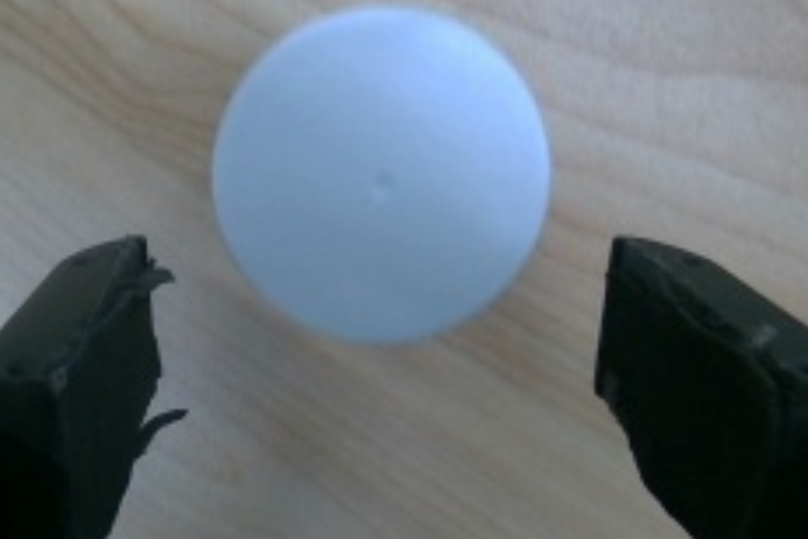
Tell me the width of the round white cap in the real world. Roughly is fine. Tell me briefly.
Around 4 centimeters, I'd say.
From the camera, how far is the round white cap? Roughly is fine. Answer in a sentence.
I'd say 9 centimeters.
